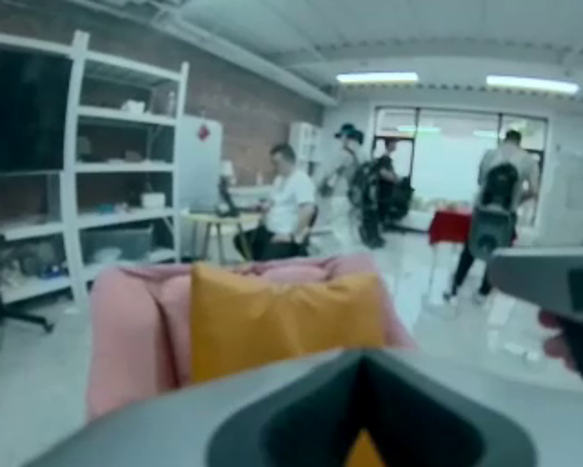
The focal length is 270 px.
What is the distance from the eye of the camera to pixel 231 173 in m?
3.57

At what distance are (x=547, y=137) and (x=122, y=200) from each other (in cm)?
596.4

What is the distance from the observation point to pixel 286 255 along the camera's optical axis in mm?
2020

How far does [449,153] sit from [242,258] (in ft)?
12.56

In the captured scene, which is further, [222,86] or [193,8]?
[222,86]

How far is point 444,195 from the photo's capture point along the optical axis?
4217 millimetres

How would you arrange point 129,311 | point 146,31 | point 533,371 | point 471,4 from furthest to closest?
point 146,31 → point 471,4 → point 533,371 → point 129,311

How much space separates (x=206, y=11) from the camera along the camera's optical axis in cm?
270.1

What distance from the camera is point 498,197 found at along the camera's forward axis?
171.4 centimetres

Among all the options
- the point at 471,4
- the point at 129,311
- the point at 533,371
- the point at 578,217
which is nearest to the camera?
the point at 129,311

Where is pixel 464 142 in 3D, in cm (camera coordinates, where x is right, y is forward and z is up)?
(285.8, 384.7, 155.2)

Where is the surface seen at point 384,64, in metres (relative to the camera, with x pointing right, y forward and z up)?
(1.326, 3.604, 2.631)

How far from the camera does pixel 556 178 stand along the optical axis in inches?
118.71

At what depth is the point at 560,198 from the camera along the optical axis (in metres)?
3.01

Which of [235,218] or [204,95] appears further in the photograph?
[204,95]

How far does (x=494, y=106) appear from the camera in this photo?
339.1 centimetres

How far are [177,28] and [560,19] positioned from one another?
12.855ft

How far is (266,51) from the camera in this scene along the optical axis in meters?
3.82

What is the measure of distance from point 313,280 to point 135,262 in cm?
229.3

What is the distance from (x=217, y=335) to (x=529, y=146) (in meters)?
5.14

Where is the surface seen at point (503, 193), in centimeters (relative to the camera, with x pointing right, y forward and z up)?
(161.5, 167.8, 30.1)

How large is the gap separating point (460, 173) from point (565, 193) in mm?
1831

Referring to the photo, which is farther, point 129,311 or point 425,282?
point 425,282
